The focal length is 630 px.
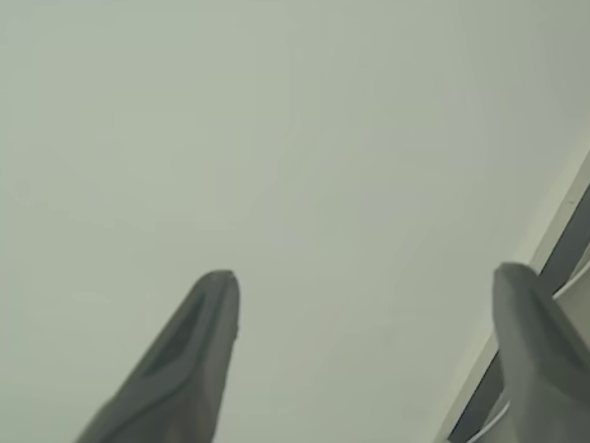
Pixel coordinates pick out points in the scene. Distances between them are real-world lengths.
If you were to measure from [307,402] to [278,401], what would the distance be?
0.145ft

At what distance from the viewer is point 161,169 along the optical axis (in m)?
0.703

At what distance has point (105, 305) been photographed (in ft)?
2.622

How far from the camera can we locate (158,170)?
0.702m

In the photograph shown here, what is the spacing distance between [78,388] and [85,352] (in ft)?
0.225

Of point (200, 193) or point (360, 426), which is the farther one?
point (360, 426)

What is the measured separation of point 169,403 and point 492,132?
69.0cm

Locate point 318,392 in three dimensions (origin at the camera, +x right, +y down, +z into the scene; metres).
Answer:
(0.032, 0.252, 0.927)

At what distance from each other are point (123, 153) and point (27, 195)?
0.115m

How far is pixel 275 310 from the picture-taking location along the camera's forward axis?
830mm

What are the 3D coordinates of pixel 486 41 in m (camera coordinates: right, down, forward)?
(0.202, -0.192, 0.653)

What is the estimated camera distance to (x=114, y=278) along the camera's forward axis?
778 millimetres

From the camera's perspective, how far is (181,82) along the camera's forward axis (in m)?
0.649

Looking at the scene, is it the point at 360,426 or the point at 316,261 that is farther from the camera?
the point at 360,426

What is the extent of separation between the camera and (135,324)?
2.690 feet

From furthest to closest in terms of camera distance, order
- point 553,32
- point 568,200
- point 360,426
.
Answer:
1. point 360,426
2. point 568,200
3. point 553,32

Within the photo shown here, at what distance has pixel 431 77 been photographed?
26.33 inches

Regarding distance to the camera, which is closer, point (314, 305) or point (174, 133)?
point (174, 133)

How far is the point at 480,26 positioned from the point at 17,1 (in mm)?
446

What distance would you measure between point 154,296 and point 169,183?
0.536 ft

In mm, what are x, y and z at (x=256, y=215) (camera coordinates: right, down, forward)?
(-46, -7, 746)

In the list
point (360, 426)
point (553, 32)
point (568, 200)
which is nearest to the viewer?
point (553, 32)

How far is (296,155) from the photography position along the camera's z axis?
70.6 centimetres
